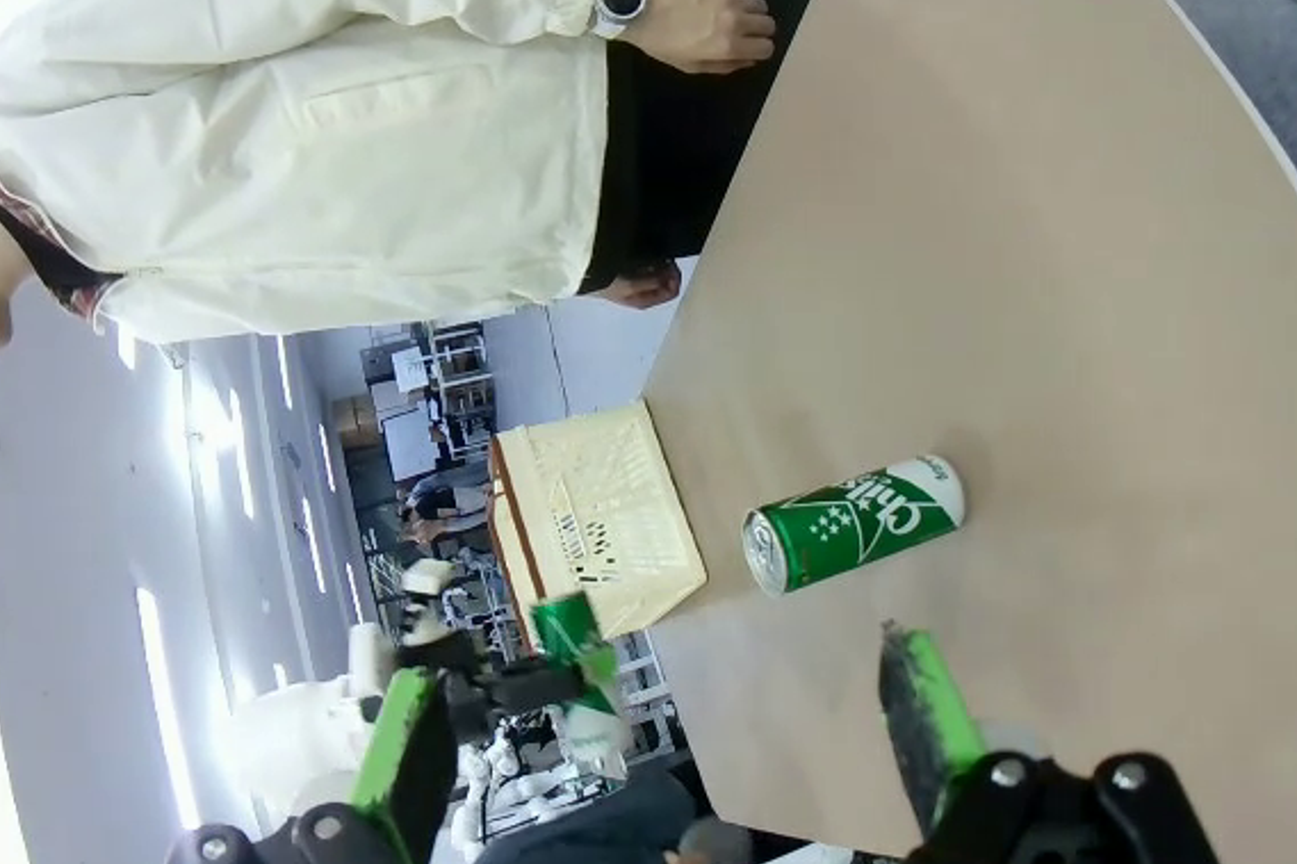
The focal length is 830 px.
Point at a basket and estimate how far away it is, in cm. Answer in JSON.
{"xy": [591, 520], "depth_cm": 98.0}
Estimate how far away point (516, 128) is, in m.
0.68
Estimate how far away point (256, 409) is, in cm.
517.7
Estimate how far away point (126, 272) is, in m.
0.69
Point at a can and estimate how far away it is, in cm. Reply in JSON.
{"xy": [803, 539], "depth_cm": 45.0}
